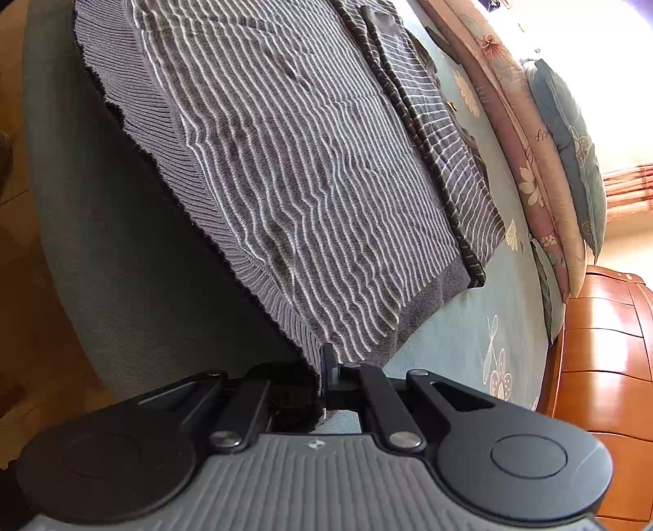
From where the picture was taken, the spot at pixel (430, 315) is about 11.2 inches away.
Seen from the camera, the spot at pixel (264, 391) lies at a depth of 3.1 inches.
The spot at pixel (371, 94) has a depth from the camera of 11.9 inches.
Out of the spot at pixel (538, 281) and the spot at pixel (139, 307), the one further from the camera is the spot at pixel (538, 281).
